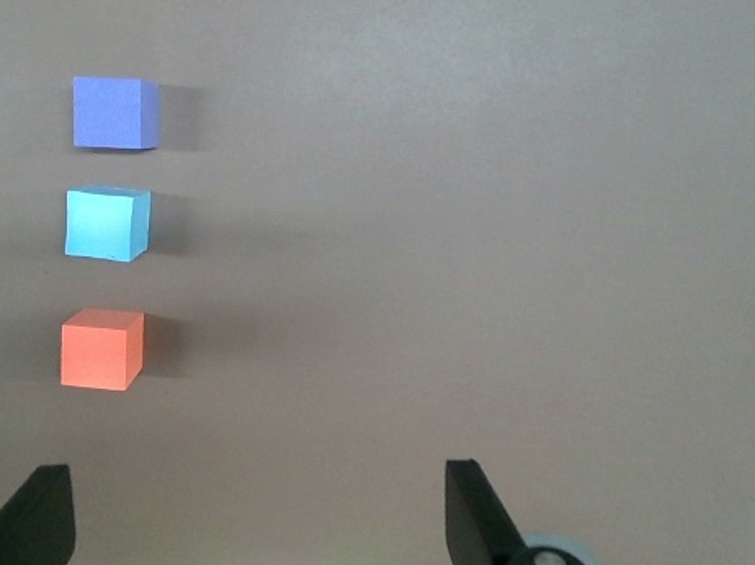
Which of the blue block @ [113, 108] or the orange block @ [103, 342] survives longer if the picture is cropped downward from its top?
the orange block

To spot the blue block @ [113, 108] near the beginning of an edge-to-edge sweep of the photo, should the sweep begin at the left or right edge?
left

